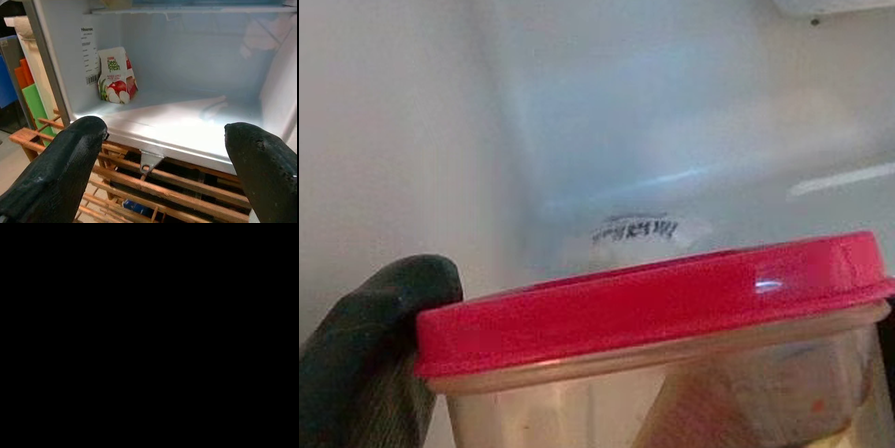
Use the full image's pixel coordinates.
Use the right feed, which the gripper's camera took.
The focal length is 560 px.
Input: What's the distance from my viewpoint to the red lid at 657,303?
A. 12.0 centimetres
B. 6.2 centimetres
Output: B
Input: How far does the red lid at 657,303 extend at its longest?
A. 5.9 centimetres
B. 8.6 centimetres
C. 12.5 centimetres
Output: A
